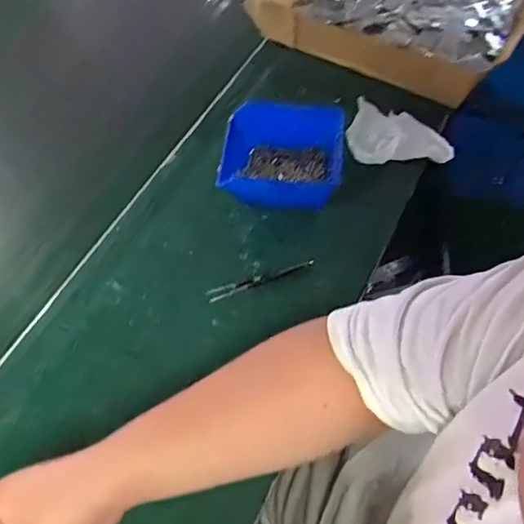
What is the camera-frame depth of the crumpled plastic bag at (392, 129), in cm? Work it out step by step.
Opposite edges: (352, 121), (452, 158)
True size across the view ≈ 13.3 cm
Apparent size = √((452 - 352)² + (158 - 121)²) = 107 px
Focal length ≈ 540 px
Distance from the camera = focal length · true size / apparent size = 540 · 13.3 / 107 = 67.1 cm
